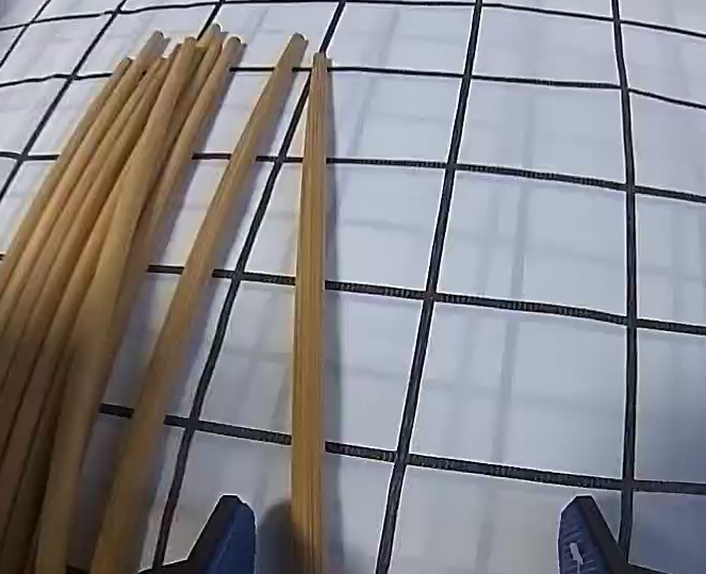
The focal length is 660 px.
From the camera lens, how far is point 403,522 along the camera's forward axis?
0.402ft

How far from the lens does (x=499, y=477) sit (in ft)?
0.409

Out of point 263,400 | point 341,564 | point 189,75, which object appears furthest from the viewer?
point 189,75

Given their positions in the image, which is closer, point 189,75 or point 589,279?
point 589,279

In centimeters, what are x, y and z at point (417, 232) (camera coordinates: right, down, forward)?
(1.6, -1.3, 15.9)

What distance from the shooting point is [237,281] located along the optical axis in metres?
0.159

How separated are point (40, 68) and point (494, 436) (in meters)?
0.214

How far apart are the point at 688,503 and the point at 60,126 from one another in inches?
8.45

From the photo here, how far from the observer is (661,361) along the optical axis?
13.2 centimetres

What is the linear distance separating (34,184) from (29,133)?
0.090 feet

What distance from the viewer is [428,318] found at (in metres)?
0.146

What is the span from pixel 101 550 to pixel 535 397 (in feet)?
0.321

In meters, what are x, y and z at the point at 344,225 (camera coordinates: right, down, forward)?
(-0.002, -0.015, 0.163)

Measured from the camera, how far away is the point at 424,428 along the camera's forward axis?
133 millimetres

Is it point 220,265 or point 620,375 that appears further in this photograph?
point 220,265

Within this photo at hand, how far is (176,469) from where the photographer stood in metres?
0.135

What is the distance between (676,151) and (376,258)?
8.9 centimetres

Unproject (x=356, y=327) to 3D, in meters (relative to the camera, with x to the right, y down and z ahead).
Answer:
(0.001, 0.009, 0.147)

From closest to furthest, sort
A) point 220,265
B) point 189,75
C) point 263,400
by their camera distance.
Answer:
point 263,400
point 220,265
point 189,75

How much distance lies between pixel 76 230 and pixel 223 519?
10.1 centimetres

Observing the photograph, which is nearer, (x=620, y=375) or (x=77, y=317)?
(x=620, y=375)

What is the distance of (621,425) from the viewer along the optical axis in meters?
0.126

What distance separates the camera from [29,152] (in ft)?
0.655
